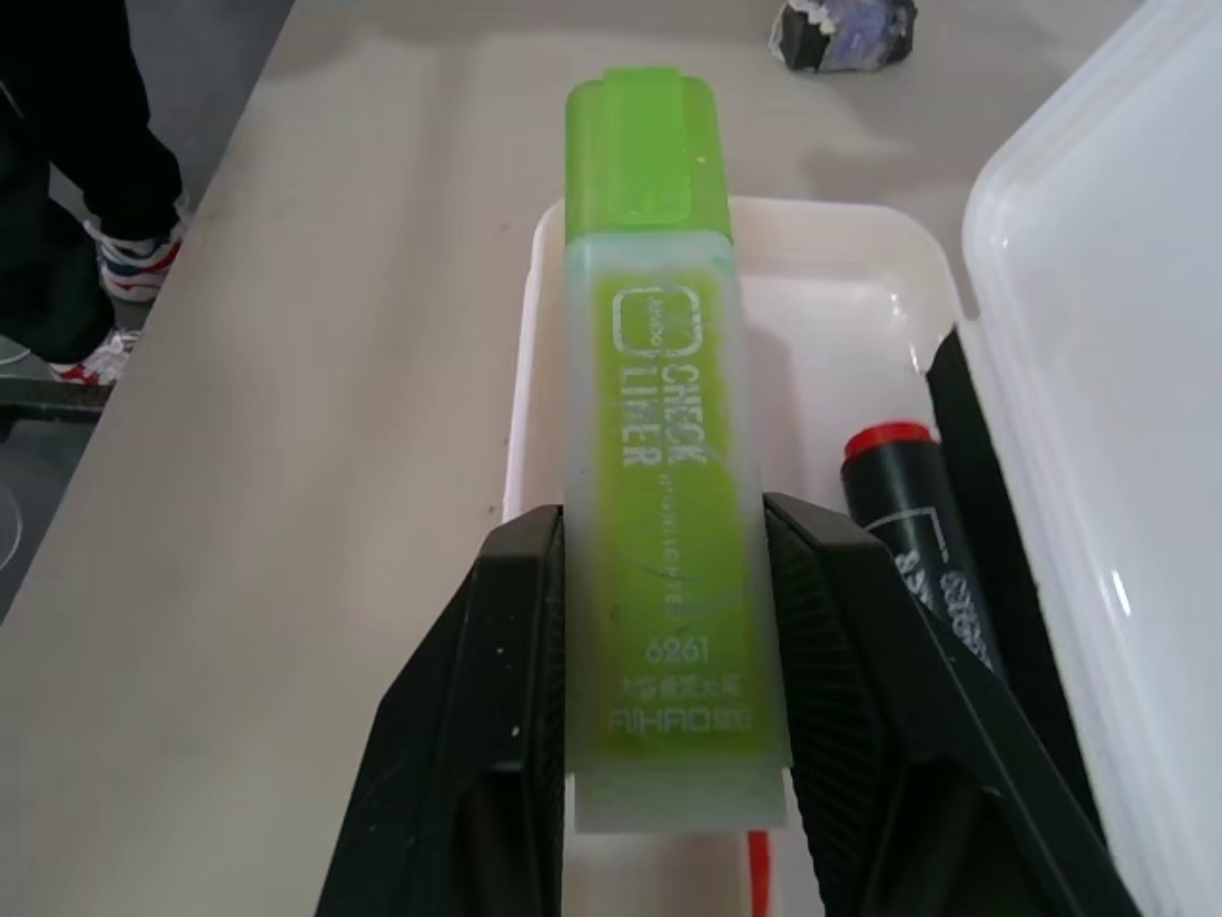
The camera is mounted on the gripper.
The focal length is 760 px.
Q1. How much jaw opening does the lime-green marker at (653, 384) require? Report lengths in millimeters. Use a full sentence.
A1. To fit around the lime-green marker at (653, 384), the fingers should spread 23 millimeters.

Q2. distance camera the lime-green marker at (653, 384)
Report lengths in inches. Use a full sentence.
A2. The lime-green marker at (653, 384) lies at roughly 3.8 inches from the camera.

